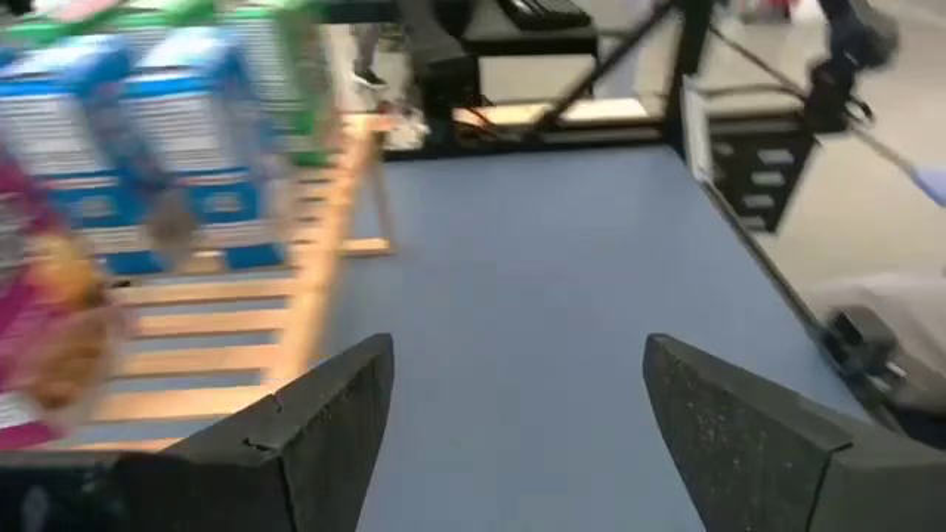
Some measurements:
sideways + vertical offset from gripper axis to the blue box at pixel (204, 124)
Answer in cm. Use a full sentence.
14.6 cm to the left and 4.3 cm up should do it.

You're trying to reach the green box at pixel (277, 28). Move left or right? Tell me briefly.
Left for the green box at pixel (277, 28).

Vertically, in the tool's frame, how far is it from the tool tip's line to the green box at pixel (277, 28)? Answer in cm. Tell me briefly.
You need 10.0 cm up.

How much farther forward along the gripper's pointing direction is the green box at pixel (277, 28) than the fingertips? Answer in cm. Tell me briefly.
26.6 cm more.

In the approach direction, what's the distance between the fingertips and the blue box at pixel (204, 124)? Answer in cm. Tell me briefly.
It's 14.9 cm.

